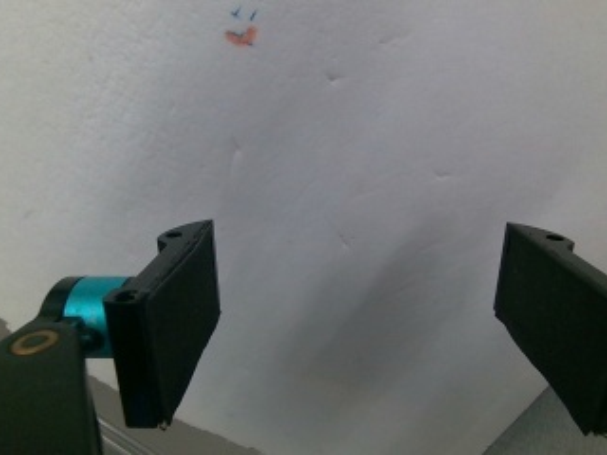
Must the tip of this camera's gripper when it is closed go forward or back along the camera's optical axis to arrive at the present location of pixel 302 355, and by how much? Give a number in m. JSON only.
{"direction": "forward", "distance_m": 0.033}

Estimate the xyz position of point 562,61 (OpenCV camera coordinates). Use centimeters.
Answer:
(7.4, -4.7, 11.4)

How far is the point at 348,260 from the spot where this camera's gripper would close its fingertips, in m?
0.022

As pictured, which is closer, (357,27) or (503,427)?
(357,27)

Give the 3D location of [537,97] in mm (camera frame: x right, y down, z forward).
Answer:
(68, -38, 117)

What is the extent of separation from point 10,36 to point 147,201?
0.216 feet

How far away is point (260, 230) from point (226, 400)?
68 mm

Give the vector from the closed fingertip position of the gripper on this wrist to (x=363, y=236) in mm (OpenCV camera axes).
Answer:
(6, -5, 20)

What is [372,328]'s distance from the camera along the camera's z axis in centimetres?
14.0

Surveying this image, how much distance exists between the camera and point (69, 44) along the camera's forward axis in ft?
0.428

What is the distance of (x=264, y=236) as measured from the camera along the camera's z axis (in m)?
0.137

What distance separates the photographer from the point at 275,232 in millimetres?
136

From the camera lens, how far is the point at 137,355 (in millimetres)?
68

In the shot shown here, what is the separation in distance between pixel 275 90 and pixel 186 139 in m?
0.033

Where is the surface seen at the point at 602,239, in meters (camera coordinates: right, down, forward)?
(0.093, 0.004, 0.124)

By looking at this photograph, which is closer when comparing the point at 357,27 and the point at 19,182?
the point at 357,27

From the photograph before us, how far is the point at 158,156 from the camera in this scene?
135 millimetres

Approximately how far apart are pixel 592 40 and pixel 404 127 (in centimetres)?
5.6

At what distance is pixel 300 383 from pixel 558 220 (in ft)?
0.335

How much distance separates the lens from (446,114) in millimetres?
121

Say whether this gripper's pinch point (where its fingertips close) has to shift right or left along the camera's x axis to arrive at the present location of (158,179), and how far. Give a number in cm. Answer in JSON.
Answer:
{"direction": "left", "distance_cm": 6.1}

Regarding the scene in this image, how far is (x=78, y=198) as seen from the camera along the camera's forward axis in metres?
0.142

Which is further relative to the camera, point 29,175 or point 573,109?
point 29,175

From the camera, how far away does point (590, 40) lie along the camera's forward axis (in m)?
0.112

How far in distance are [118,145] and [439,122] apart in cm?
10.2
